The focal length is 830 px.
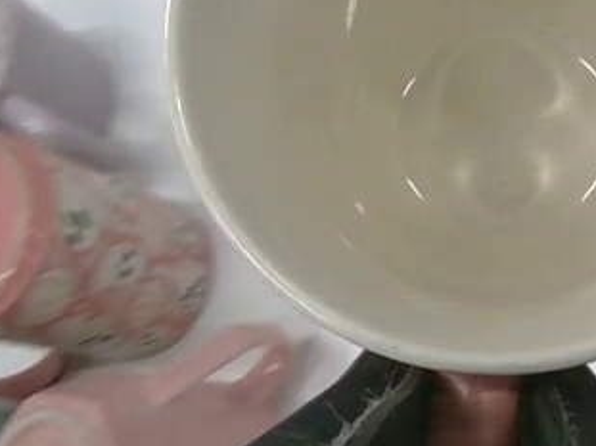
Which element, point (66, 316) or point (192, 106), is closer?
point (192, 106)

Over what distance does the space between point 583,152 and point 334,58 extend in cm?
4.2

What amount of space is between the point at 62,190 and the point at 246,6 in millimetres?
269

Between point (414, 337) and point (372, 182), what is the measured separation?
1.46 inches

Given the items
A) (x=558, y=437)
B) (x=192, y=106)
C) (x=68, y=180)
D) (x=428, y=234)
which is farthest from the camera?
(x=68, y=180)

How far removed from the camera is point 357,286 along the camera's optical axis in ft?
0.36

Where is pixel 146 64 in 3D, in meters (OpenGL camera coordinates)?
(-0.083, 0.091, -0.507)

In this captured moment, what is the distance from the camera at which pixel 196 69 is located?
108 mm

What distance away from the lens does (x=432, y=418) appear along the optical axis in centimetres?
11.4

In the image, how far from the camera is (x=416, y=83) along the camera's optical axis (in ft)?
0.44

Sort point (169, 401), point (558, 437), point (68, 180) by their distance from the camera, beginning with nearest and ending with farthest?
point (558, 437), point (169, 401), point (68, 180)

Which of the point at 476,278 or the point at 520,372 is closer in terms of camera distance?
the point at 520,372

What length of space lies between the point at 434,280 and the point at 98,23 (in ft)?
1.49

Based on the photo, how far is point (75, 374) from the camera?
18.54 inches

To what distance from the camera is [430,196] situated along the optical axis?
13.3 centimetres

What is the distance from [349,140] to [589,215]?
0.128ft

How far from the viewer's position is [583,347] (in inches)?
3.66

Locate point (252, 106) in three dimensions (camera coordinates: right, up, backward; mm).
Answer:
(-6, 16, -115)

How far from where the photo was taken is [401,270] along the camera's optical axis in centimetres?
12.0

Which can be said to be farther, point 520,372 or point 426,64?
point 426,64

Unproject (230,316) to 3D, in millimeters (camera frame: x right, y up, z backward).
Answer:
(-32, -48, -438)

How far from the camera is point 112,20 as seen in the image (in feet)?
1.73
